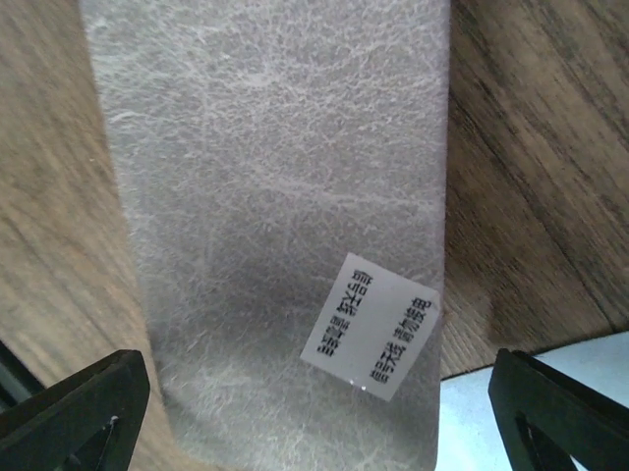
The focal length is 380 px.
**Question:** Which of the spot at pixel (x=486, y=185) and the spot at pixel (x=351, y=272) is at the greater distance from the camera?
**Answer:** the spot at pixel (x=486, y=185)

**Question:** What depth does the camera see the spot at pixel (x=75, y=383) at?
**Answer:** ~7.3 centimeters

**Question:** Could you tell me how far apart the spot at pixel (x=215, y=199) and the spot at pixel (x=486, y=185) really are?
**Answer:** ~6.5 centimeters

